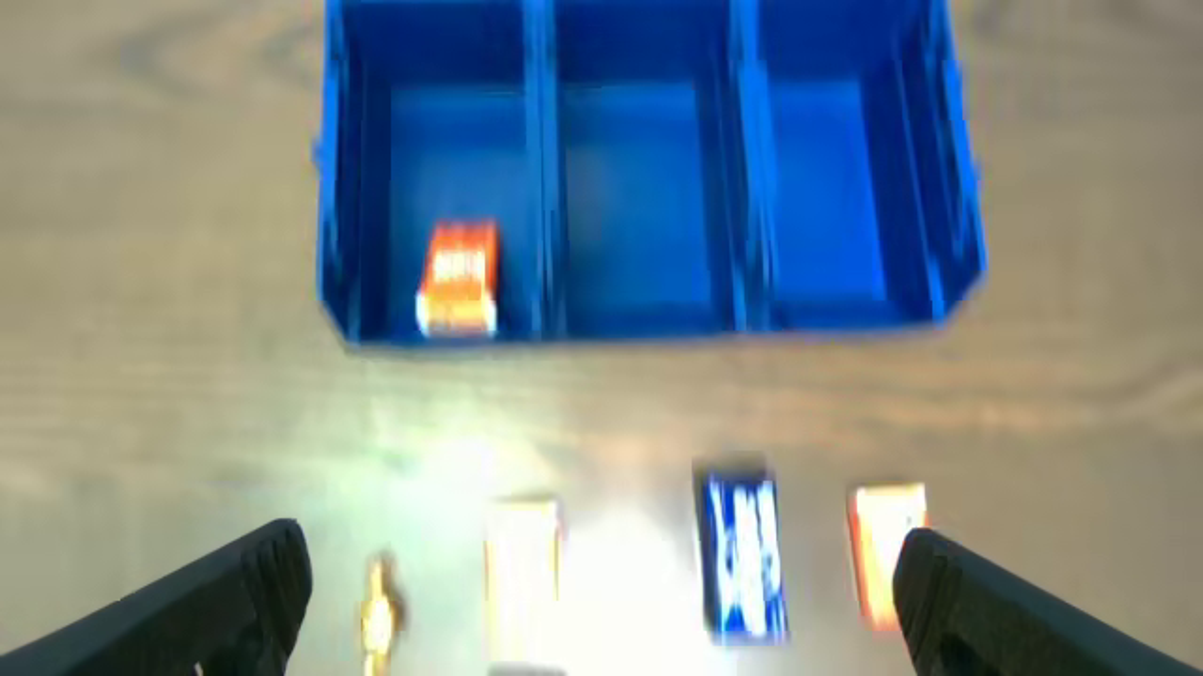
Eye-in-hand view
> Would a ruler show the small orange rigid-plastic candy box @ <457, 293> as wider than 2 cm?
Yep
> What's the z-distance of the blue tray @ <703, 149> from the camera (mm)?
I'd say 336 mm.
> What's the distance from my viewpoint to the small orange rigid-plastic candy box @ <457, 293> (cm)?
Approximately 28.0 cm.
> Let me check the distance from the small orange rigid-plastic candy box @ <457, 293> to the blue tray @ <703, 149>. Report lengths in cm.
I get 15.9 cm.
